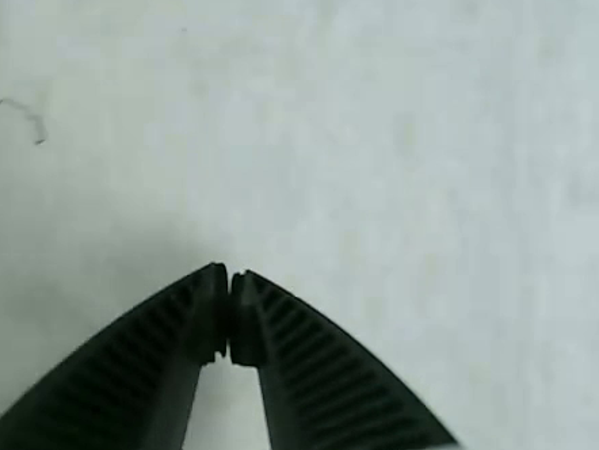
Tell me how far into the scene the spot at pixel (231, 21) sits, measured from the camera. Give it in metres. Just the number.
0.141

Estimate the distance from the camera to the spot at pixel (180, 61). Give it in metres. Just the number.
0.138

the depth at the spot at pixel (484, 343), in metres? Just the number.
0.143

